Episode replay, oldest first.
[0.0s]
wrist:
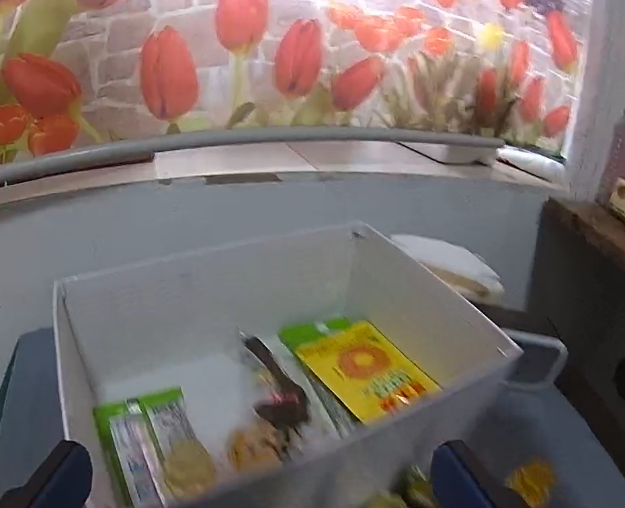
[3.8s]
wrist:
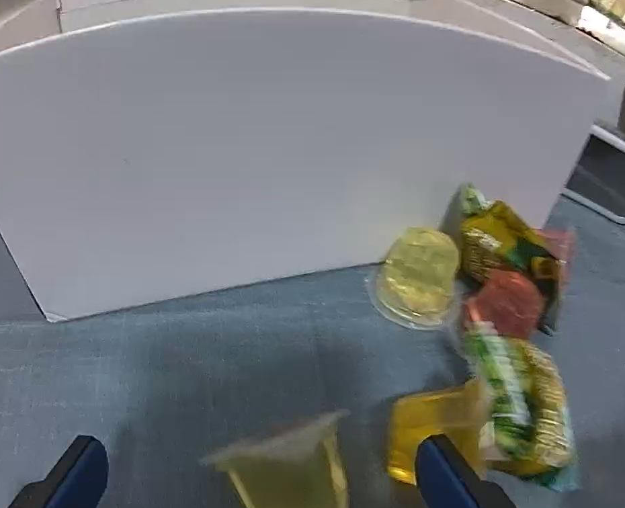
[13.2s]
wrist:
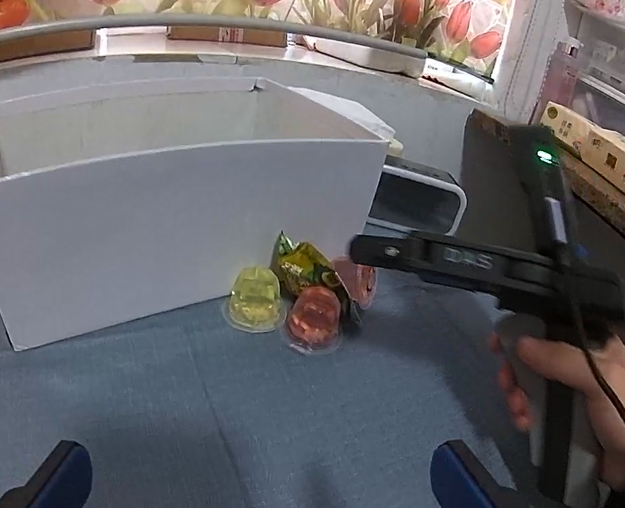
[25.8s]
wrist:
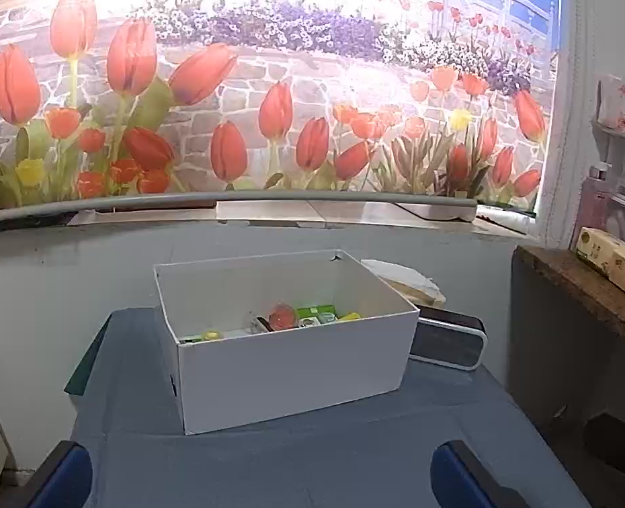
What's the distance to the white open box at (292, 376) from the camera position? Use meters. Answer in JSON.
{"answer_m": 0.423}
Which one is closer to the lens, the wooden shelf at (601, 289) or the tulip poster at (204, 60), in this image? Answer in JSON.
{"answer": "tulip poster"}
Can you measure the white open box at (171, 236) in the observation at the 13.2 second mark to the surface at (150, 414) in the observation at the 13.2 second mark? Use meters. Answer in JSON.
{"answer_m": 0.106}
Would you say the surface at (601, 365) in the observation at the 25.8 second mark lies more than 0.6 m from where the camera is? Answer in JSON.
{"answer": true}
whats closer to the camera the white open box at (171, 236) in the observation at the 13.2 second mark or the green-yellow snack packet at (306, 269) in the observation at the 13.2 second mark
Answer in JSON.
{"answer": "white open box"}
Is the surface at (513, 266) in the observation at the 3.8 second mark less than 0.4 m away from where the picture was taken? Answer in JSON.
{"answer": true}
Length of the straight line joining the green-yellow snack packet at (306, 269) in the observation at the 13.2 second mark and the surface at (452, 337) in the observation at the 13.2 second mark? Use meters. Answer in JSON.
{"answer_m": 0.138}
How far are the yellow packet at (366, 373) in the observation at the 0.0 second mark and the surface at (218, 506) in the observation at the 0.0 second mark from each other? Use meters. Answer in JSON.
{"answer_m": 0.208}
